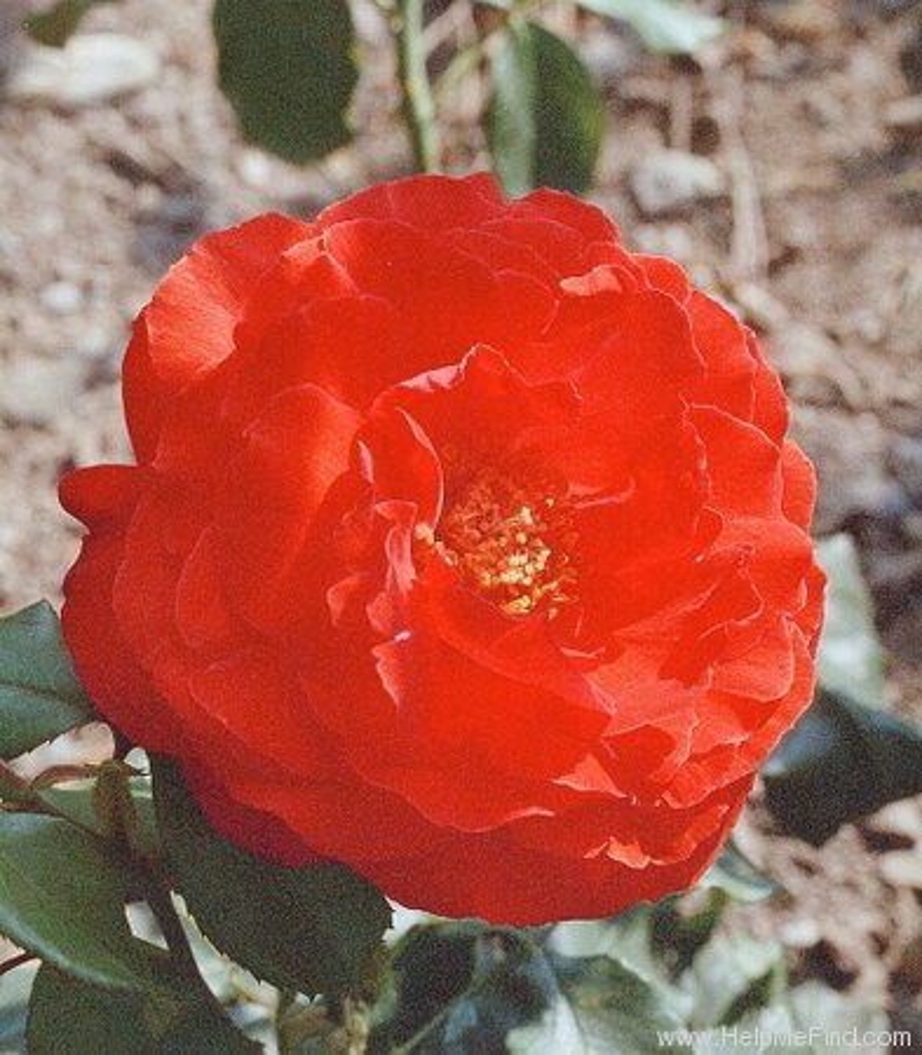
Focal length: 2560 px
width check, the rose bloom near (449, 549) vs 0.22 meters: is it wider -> No.
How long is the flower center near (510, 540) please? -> 0.02 meters.
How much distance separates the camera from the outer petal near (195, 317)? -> 0.31 meters.
